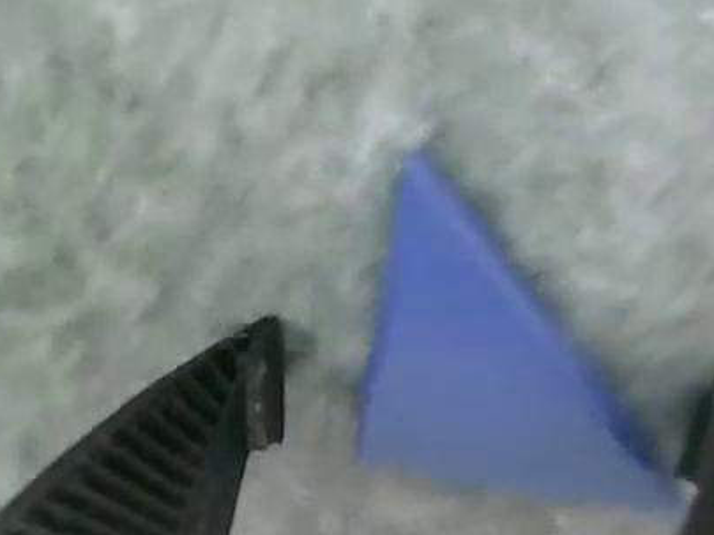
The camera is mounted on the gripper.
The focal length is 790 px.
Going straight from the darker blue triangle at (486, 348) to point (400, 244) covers 1.9 cm.
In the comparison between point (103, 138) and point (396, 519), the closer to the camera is point (103, 138).
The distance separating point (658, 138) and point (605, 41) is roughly 1.5 cm.
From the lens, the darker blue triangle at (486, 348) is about 10.9 cm away.
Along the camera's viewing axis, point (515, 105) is 10.0 cm out.
